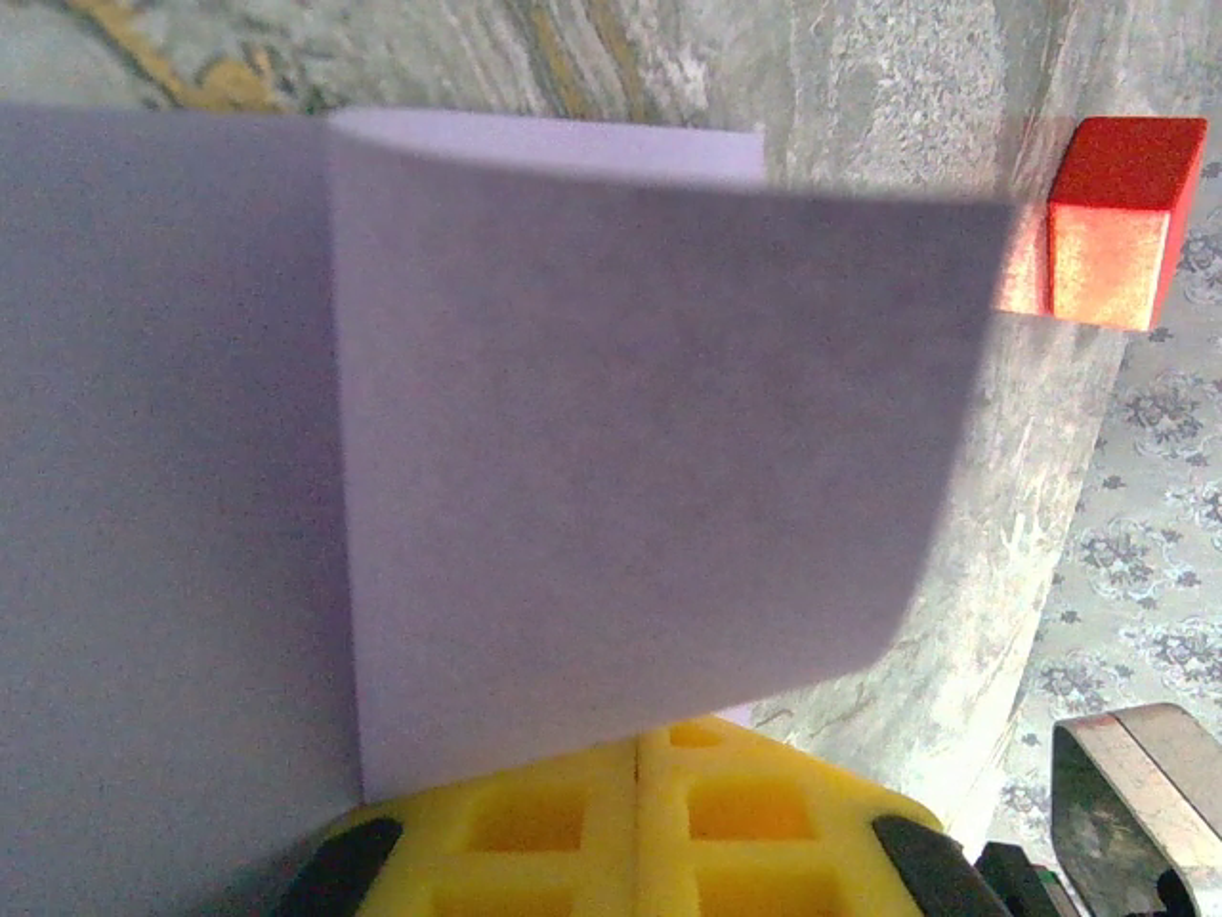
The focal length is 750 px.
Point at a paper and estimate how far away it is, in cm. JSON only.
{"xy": [650, 421], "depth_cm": 5.3}
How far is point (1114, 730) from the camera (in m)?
0.140
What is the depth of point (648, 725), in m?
0.070
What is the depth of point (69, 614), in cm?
4.3
